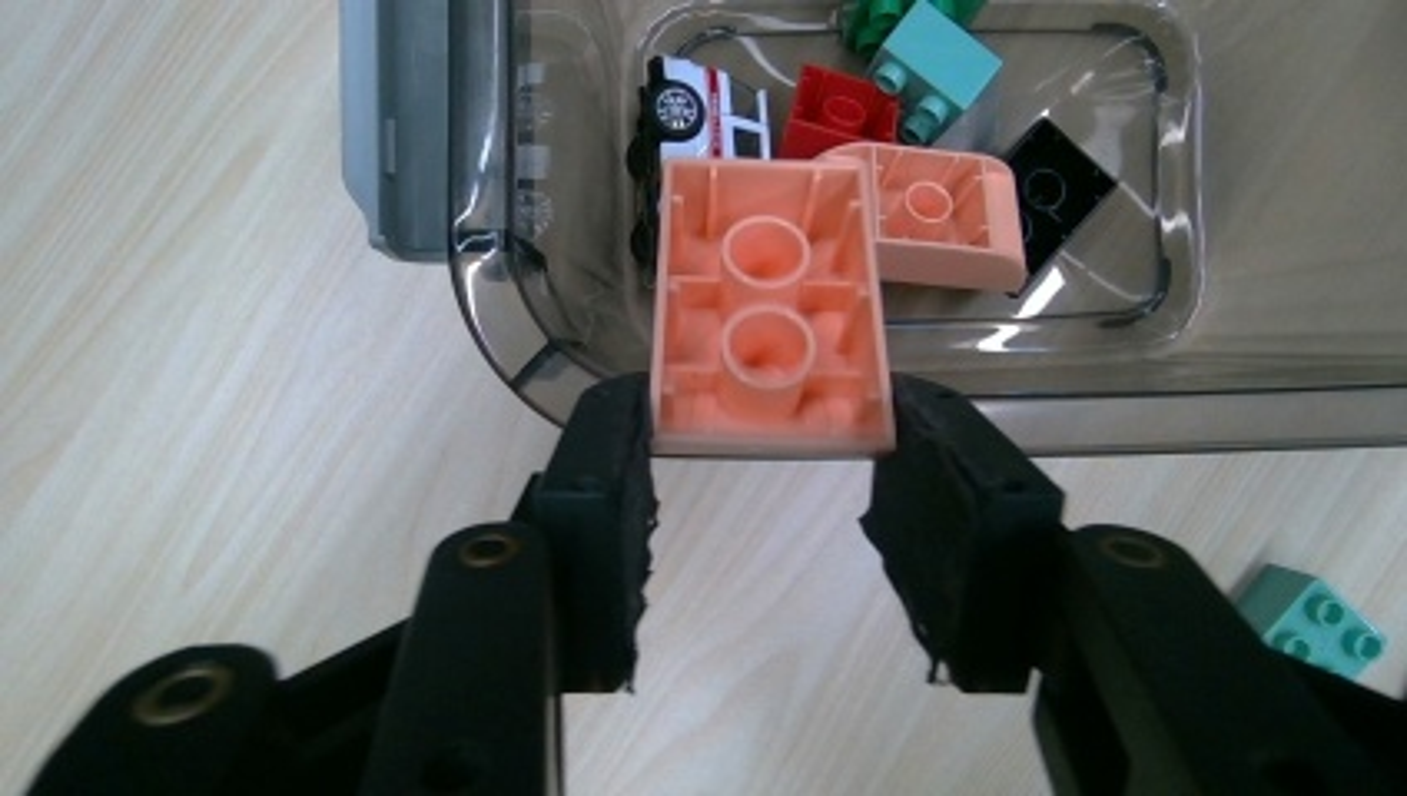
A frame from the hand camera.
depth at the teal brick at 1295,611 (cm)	23.1
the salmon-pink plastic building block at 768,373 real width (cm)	3.2
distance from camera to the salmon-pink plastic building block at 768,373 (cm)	10.5
